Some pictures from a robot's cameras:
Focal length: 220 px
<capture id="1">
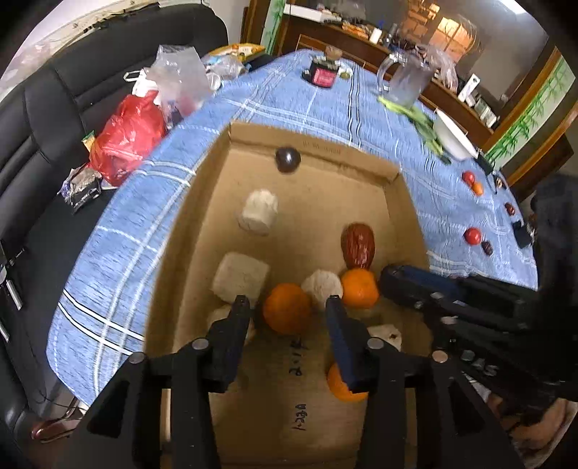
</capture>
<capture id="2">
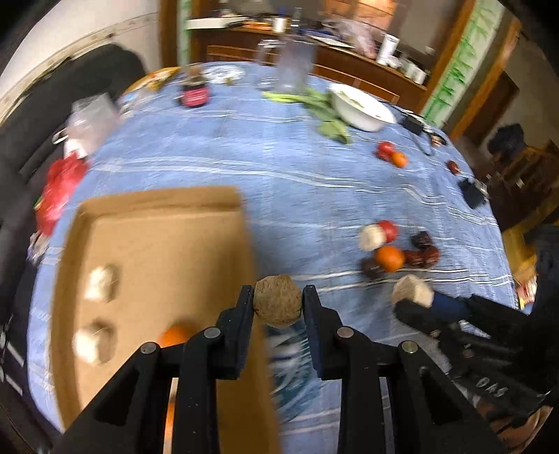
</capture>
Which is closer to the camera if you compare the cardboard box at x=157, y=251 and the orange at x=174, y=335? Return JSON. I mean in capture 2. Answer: {"result": "orange"}
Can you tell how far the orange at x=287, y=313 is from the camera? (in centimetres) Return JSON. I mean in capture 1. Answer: {"result_cm": 13.1}
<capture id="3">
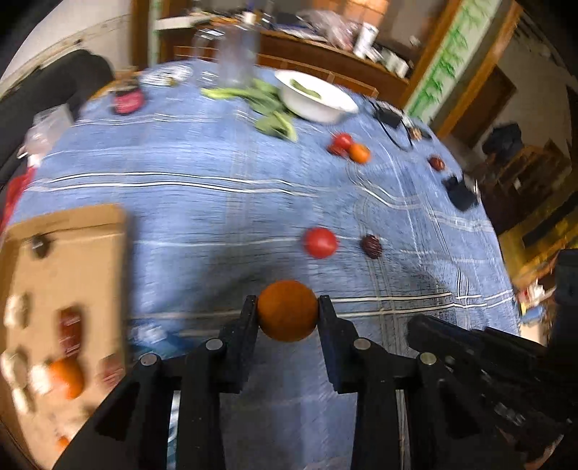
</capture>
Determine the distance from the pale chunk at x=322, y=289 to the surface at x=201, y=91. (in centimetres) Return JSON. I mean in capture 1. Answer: {"result_cm": 72.2}
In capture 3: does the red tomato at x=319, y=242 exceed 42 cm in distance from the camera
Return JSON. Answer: {"result": false}
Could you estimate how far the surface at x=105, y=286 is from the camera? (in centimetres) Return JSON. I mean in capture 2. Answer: {"result_cm": 14.8}
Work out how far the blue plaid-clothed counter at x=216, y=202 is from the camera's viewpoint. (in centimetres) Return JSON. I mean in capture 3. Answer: {"result_cm": 21.7}
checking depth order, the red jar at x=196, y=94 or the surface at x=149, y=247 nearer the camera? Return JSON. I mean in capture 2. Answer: {"result": "surface at x=149, y=247"}
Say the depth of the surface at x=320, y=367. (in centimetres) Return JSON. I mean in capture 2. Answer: {"result_cm": 6.6}
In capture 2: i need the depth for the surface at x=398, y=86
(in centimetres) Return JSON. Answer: {"result_cm": 67.6}
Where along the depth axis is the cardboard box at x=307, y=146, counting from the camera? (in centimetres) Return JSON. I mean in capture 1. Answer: {"result_cm": 22.1}
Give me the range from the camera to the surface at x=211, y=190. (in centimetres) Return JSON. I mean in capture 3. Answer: {"result_cm": 22.2}
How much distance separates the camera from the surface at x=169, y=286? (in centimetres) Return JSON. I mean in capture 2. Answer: {"result_cm": 18.3}
